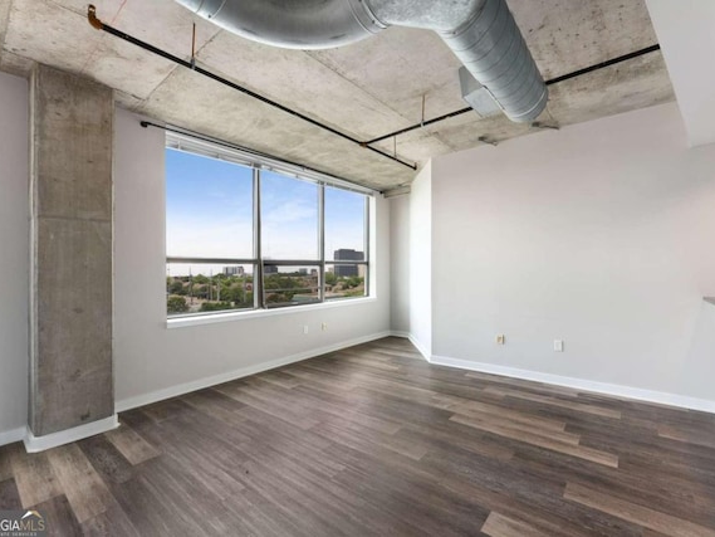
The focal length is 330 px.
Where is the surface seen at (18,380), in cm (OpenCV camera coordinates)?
(-270, 89, 270)

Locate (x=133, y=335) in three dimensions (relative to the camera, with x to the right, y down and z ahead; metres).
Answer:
(-2.17, 0.65, 3.26)

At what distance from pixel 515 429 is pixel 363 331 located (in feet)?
11.4

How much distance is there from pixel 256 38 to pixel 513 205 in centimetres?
335

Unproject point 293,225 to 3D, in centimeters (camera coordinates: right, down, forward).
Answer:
(-97, -65, 502)

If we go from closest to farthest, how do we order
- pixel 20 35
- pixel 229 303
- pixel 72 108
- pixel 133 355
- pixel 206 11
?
pixel 206 11 → pixel 20 35 → pixel 72 108 → pixel 133 355 → pixel 229 303

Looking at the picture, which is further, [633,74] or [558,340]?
[558,340]

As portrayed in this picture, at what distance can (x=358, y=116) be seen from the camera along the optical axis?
334 cm

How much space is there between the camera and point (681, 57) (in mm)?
1726

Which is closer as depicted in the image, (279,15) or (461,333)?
(279,15)

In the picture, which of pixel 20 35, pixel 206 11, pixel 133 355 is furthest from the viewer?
pixel 133 355

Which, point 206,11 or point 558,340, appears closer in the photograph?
point 206,11

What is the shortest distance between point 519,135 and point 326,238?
318 cm

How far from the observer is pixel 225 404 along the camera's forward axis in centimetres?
328

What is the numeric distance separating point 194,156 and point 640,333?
524 centimetres

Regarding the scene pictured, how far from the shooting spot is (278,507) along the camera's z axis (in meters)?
1.86

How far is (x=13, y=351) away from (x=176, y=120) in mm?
2453

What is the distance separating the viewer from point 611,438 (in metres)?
2.48

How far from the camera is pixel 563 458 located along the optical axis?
88.1 inches

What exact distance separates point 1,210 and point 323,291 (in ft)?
12.1

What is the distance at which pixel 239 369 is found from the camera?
4.08m

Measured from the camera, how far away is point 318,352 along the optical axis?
505 cm

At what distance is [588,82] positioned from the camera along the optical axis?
2705mm
